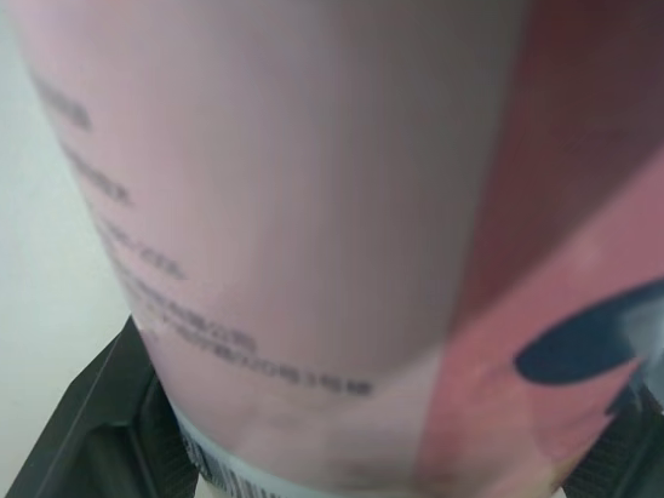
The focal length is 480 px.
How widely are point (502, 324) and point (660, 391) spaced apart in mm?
31

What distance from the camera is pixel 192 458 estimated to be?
6.6cm

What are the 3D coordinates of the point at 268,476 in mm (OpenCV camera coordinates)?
(-7, 27, 55)

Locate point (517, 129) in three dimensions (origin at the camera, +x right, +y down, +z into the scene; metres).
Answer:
(0.013, -0.009, 0.035)

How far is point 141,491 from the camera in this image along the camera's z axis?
0.061 metres

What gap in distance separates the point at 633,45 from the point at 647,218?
0.016 metres

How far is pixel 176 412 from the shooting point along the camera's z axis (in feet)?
0.203

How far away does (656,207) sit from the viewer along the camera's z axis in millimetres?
41

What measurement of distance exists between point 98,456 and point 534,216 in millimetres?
56

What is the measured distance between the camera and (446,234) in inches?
1.51

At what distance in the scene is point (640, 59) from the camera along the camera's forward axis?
0.034m

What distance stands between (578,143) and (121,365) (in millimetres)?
60

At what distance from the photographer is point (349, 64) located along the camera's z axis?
0.107 feet

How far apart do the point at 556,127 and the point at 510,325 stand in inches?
0.73

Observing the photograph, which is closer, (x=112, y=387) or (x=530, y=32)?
(x=530, y=32)

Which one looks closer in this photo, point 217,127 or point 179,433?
point 217,127

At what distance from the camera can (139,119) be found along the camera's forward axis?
3.9 centimetres

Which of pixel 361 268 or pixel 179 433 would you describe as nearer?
pixel 361 268

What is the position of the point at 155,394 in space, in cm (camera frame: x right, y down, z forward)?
(-2.3, 1.9, 6.1)

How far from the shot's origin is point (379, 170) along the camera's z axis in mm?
36
